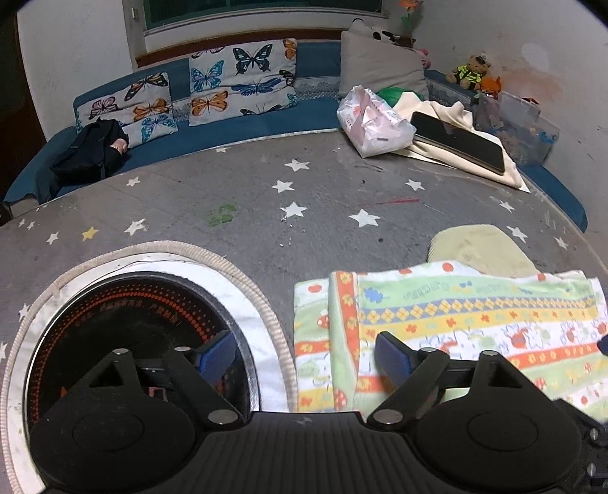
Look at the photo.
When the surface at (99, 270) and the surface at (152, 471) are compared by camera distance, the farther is the surface at (99, 270).
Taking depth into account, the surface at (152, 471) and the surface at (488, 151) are 49.9 cm apart.
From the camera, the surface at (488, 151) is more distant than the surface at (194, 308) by 13.8 cm.
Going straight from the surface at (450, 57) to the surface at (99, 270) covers 222.4 cm.
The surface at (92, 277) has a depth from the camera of 22.9 cm.
